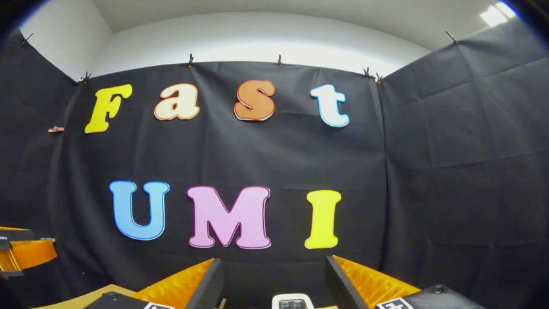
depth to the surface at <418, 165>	858 mm.
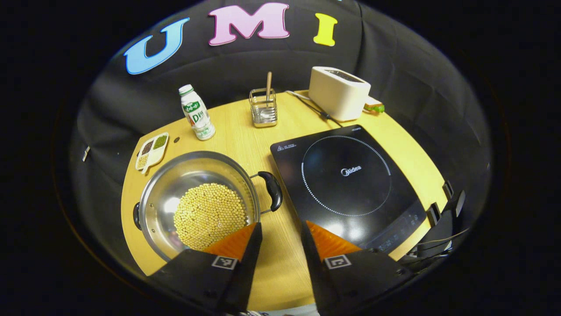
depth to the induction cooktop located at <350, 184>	223 mm.
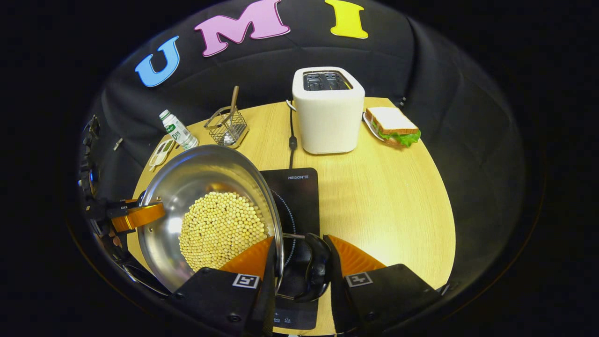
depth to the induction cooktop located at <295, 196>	246 mm.
